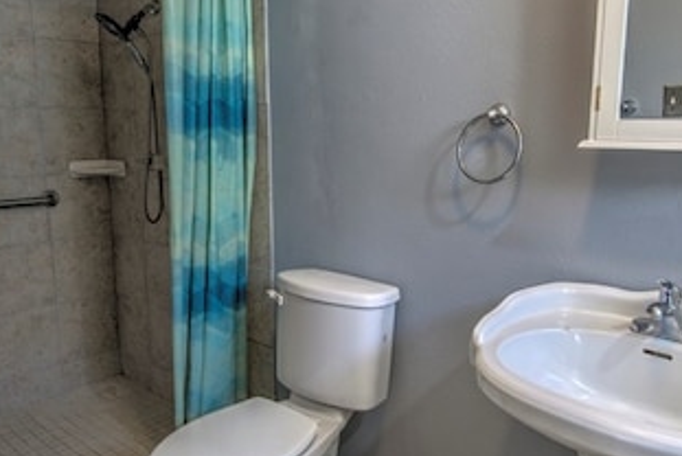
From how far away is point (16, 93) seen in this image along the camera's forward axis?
8.27 feet

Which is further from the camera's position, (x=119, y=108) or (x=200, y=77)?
(x=119, y=108)

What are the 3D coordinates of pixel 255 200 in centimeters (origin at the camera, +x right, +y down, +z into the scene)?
(-30, -10, 219)

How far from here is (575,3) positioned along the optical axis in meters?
1.41

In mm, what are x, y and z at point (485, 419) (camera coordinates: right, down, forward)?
(404, 533, 1702)

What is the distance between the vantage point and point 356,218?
1.93m

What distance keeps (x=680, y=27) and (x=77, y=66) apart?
2338 millimetres

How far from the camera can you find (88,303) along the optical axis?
2.82 m

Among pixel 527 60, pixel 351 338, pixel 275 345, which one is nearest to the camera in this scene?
pixel 527 60

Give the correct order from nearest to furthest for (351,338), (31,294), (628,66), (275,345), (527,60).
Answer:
(628,66)
(527,60)
(351,338)
(275,345)
(31,294)

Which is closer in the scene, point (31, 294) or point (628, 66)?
point (628, 66)

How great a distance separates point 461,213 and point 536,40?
1.57 ft

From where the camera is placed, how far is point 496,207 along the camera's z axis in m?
1.60

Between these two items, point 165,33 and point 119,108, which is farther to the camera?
point 119,108

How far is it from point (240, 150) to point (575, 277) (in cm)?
112

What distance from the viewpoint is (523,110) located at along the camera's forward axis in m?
1.52

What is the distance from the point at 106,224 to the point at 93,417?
846mm

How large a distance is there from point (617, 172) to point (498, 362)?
556mm

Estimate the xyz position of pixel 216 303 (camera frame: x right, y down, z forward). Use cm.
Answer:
(-41, 25, 208)

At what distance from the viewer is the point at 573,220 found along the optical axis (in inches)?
58.0

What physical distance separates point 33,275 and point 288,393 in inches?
49.3

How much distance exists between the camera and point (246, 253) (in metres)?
2.13

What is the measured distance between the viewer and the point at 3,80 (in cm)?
248
